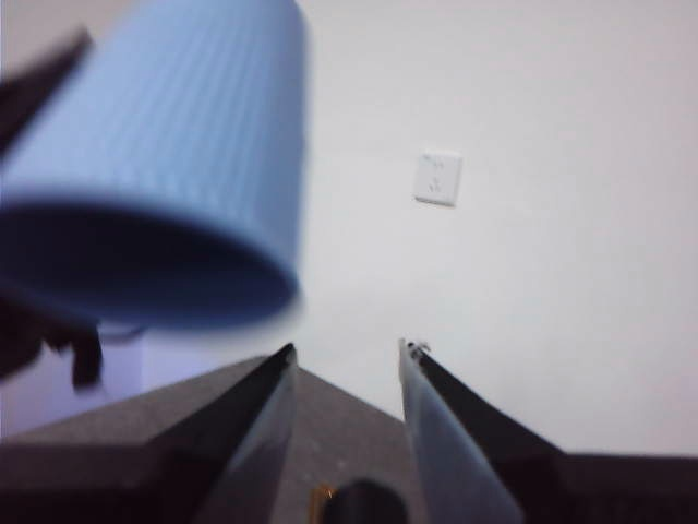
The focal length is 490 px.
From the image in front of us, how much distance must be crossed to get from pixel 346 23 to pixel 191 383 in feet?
2.65

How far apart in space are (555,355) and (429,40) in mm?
583

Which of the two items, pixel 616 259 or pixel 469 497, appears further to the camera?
pixel 616 259

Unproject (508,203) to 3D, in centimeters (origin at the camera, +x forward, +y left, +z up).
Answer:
(83.0, -25.5, 9.6)

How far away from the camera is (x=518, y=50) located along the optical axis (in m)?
0.79

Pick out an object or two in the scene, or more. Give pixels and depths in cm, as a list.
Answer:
- socket (437, 178): 89.4 cm

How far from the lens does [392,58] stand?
36.02 inches

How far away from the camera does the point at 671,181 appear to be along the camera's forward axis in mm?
688

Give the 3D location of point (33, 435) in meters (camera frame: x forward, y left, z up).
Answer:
(0.837, 0.551, -0.297)

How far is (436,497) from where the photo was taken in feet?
0.34

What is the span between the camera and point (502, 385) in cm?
87.8

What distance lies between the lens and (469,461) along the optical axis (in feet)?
0.28

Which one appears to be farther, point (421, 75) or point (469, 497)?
point (421, 75)

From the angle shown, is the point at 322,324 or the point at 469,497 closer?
the point at 469,497

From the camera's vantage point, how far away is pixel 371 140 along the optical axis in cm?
96.7

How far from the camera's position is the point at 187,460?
0.204 ft

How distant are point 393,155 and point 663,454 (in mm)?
660

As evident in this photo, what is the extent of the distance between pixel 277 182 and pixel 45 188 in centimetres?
4.8
